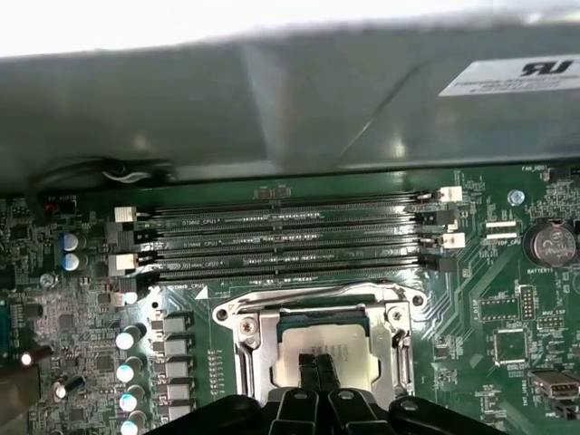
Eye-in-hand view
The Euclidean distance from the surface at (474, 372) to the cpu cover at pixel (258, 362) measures 4.2 inches.
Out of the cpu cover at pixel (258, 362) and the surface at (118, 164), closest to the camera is the surface at (118, 164).
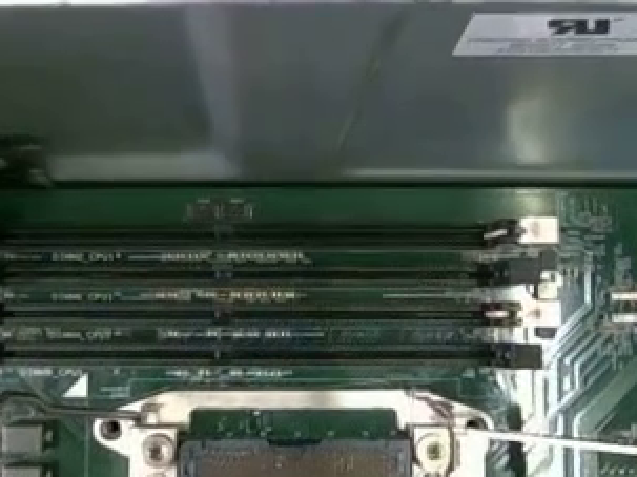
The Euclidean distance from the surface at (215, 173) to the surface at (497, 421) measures 3.8 inches.
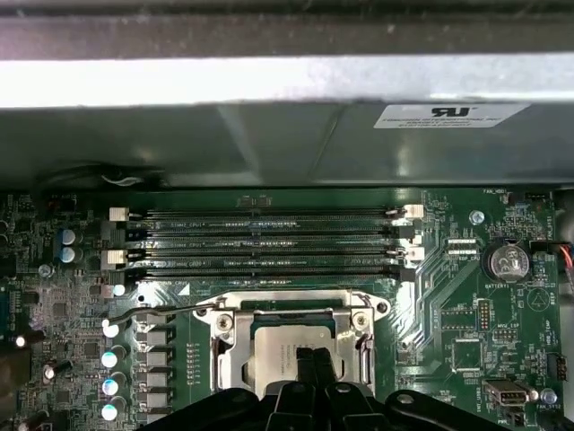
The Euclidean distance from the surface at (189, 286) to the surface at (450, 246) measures 5.5 inches.
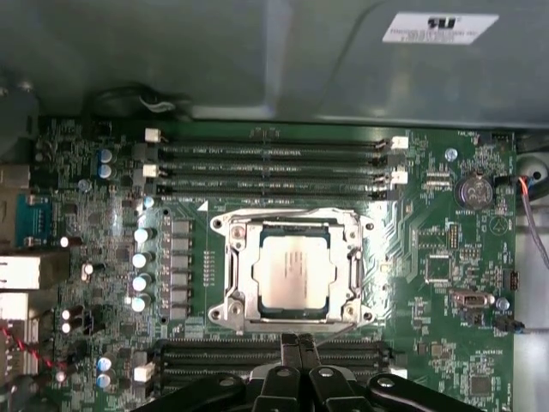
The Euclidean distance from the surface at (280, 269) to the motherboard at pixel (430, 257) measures 3.8 inches.
